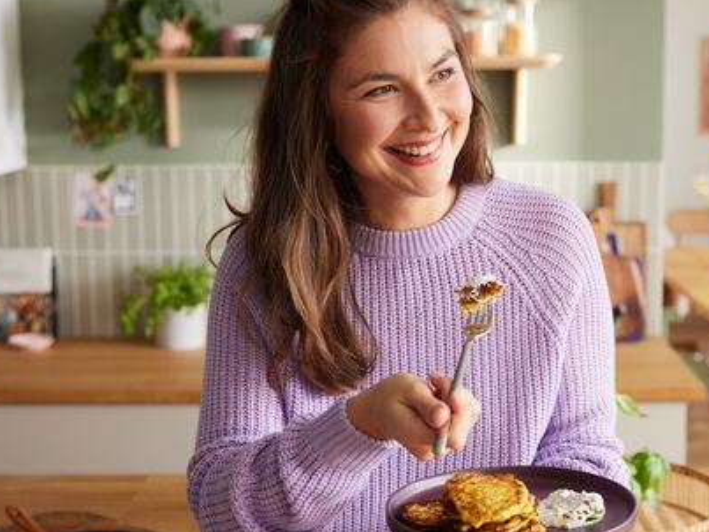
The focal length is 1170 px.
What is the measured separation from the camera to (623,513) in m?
1.21

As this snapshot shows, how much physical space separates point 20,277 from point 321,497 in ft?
7.57

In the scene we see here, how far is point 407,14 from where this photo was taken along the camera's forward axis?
1272mm

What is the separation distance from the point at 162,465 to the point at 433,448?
1972 millimetres

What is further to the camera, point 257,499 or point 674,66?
point 674,66

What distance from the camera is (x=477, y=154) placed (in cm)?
146

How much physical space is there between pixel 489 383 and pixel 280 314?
253 millimetres

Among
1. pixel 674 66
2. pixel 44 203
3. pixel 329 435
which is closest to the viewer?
pixel 329 435

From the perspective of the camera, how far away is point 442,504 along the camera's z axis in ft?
3.98

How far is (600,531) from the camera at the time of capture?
116 cm

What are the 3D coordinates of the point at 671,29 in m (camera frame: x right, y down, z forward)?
(1.78, -1.33, 6.53)

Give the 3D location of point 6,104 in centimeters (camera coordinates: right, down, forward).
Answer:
(-93, -43, 317)

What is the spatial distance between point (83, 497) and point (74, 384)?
1.01 metres

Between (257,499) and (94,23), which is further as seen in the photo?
(94,23)

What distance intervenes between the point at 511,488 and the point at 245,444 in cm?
30

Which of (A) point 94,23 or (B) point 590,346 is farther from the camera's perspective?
(A) point 94,23

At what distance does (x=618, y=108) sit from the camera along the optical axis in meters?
3.17

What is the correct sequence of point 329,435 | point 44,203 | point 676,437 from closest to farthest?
point 329,435
point 676,437
point 44,203

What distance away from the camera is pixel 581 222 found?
56.5 inches

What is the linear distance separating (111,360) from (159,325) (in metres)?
0.17

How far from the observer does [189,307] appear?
3.18 m

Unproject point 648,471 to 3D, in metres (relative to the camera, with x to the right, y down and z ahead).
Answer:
(0.42, 0.30, 1.68)

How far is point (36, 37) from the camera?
10.6 feet
